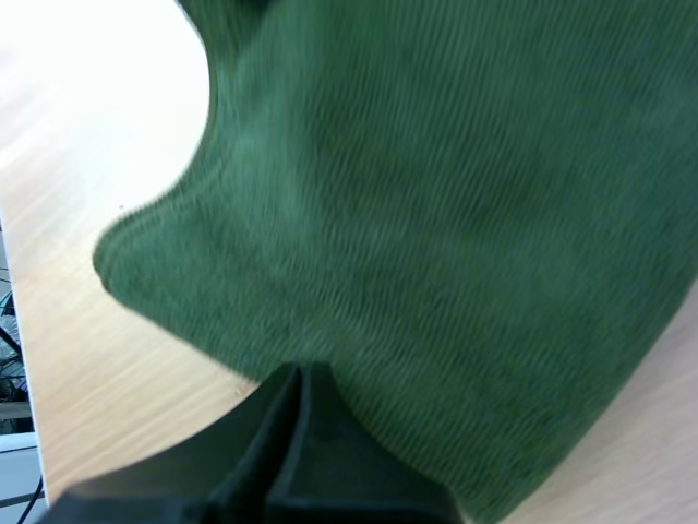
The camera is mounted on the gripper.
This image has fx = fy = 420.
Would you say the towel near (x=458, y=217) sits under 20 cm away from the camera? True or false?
true
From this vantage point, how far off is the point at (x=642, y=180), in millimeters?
approx. 135 mm
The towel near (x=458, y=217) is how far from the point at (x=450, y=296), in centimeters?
approx. 2.6 cm
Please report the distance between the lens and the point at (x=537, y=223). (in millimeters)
approx. 140 mm
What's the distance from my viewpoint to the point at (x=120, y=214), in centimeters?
approx. 25.0 cm
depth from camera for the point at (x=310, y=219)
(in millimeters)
approx. 149 mm
